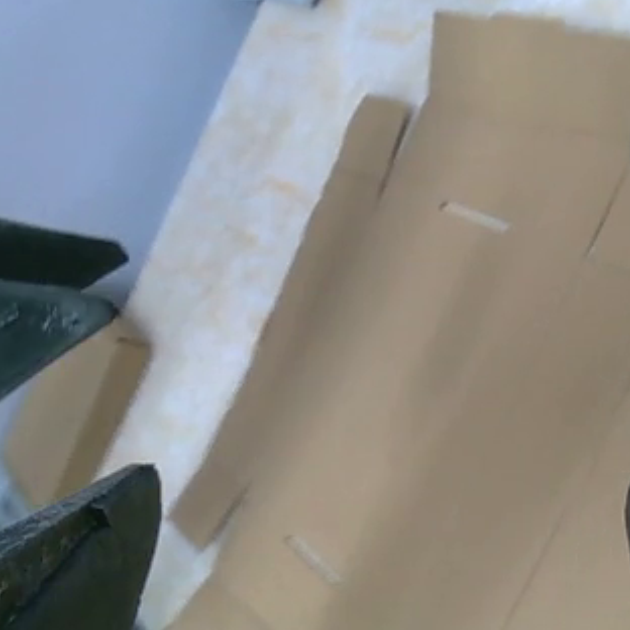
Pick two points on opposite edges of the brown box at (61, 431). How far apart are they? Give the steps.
True size ≈ 19.9 cm
Opposite edges: (28, 501), (117, 317)
Size in pixels = sqrt((117 - 28)^2 + (501 - 317)^2) = 204 px
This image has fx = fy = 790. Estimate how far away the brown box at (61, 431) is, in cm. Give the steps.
Distance = focal length * true size / size in pixels = 790 * 19.9 / 204 = 77.1 cm
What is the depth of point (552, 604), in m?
0.424
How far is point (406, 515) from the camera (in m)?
0.498
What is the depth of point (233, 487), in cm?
61.3
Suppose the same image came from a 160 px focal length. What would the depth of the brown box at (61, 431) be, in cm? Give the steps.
Distance = focal length * true size / size in pixels = 160 * 19.9 / 204 = 15.6 cm
